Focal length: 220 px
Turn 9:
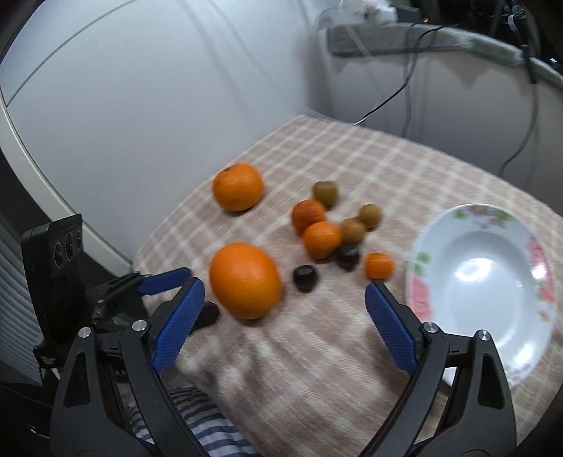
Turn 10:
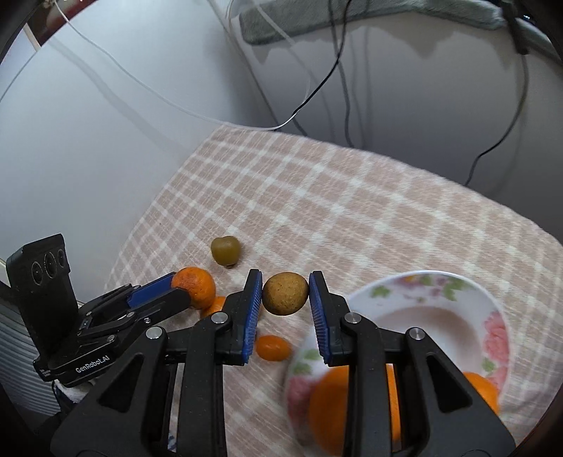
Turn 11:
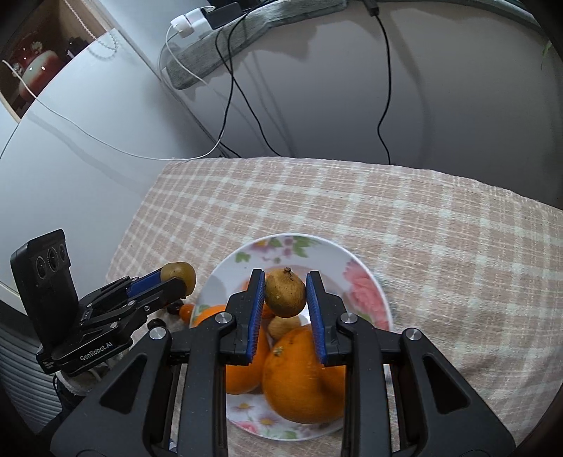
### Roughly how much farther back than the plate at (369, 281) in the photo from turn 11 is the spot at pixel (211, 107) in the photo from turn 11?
Approximately 31.4 cm

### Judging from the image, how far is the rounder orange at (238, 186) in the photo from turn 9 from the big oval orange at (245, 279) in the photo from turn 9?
Approximately 14.2 cm

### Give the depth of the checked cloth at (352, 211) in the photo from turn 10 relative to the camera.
Approximately 21.1 cm

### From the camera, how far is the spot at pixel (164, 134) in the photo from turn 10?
Approximately 33.0 cm

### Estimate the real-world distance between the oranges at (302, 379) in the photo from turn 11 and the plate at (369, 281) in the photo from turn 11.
Approximately 8.2 cm

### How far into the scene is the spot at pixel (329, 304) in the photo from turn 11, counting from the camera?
Approximately 8.9 cm

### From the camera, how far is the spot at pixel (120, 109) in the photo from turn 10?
Approximately 24.4 cm

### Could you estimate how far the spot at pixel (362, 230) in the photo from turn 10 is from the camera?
Approximately 19.8 cm

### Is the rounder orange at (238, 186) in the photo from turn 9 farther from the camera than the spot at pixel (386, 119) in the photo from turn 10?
No

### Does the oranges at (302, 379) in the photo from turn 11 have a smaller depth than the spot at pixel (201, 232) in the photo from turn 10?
Yes

